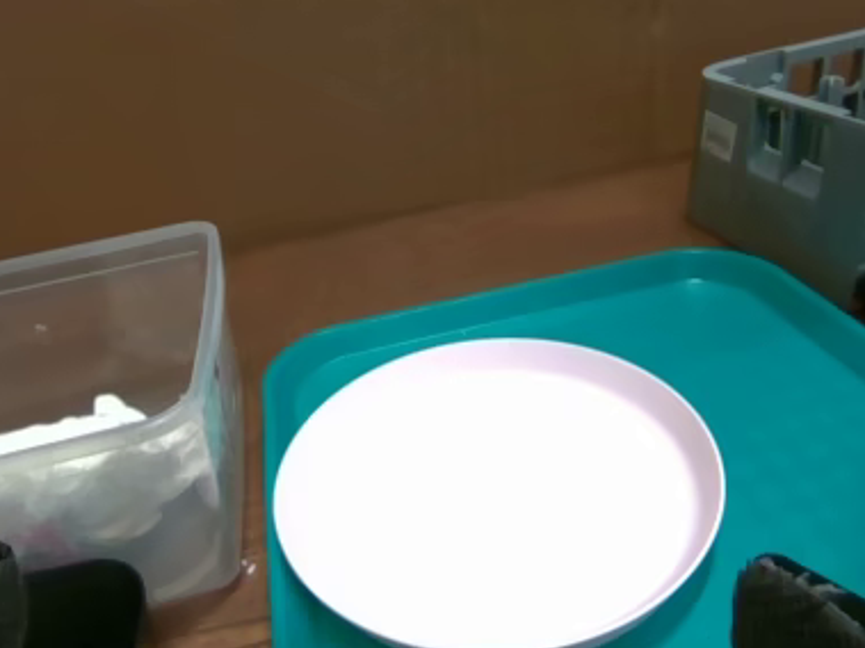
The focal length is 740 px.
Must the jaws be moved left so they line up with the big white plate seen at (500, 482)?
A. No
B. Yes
A
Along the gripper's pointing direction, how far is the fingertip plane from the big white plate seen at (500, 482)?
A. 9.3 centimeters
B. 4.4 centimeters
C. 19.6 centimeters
C
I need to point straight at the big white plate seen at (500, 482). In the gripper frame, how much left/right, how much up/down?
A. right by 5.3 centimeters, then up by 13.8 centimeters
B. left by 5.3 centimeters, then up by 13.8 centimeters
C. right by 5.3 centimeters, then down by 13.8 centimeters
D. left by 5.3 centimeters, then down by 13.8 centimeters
C
